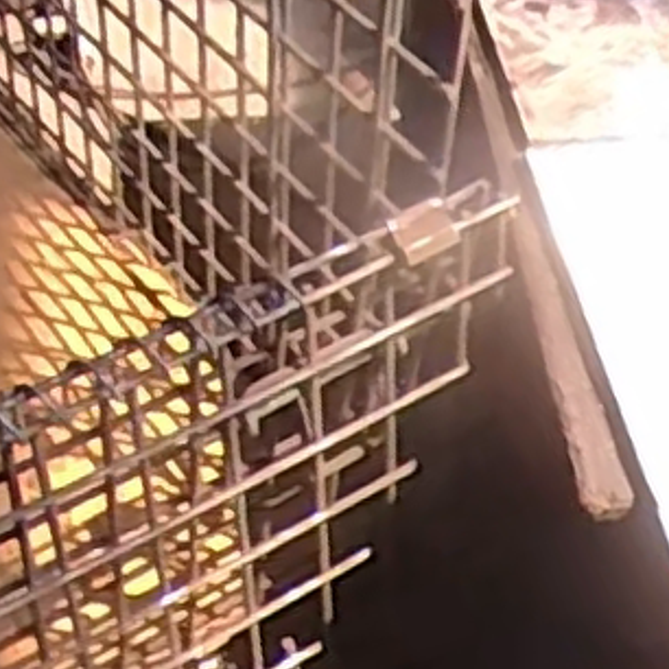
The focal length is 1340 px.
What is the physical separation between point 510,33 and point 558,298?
243mm

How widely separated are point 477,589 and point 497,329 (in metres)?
0.201

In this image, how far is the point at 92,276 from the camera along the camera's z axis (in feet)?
3.945

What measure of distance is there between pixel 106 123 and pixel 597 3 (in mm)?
441

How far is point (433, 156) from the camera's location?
778 mm

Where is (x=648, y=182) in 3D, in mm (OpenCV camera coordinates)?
(188, -91, 834)

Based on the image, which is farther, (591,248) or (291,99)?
(291,99)

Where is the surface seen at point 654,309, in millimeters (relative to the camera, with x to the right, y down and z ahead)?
(172, -13, 746)

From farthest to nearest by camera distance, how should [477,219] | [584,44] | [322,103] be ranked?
[584,44] > [322,103] > [477,219]

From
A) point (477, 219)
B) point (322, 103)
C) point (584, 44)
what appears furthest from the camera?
point (584, 44)

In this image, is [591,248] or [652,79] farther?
[652,79]

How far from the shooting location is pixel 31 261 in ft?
3.971

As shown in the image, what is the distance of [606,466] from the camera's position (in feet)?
2.250

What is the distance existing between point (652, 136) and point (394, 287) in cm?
22.1

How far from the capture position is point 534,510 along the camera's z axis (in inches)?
35.28

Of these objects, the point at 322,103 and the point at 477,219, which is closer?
the point at 477,219

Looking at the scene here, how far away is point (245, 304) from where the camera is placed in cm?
67.8

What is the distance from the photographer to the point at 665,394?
0.700 meters

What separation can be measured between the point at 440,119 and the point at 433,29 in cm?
5.4

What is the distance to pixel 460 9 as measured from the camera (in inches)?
27.28

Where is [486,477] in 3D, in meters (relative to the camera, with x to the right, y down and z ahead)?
(0.098, 0.094, 0.884)

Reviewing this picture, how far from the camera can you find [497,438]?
86.9 centimetres

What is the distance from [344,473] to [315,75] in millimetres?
241
